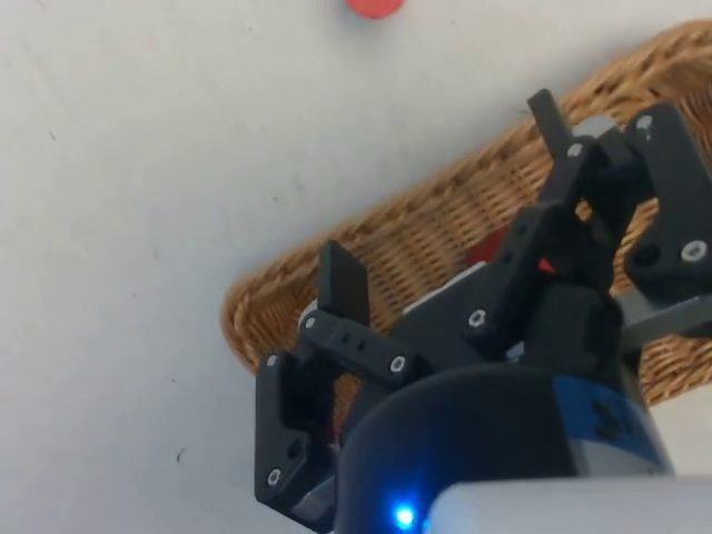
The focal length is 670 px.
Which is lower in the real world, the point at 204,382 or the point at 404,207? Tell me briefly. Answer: It's the point at 204,382.
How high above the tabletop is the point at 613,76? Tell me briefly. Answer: It's 43 millimeters up.
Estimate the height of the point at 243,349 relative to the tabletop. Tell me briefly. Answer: Its height is 64 millimeters.
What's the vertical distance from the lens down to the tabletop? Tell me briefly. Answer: It's 361 millimeters up.
